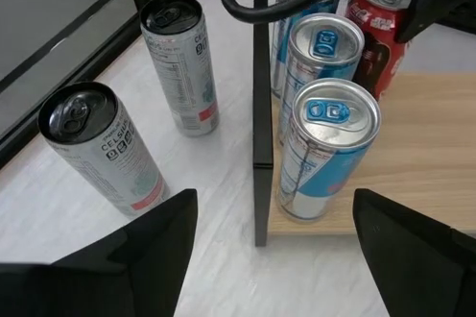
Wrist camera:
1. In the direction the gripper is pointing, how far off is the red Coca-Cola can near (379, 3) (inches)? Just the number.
6.9
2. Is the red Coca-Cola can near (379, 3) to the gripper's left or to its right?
right
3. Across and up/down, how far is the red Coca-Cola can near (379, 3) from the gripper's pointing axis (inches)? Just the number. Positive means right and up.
(3.8, 3.1)
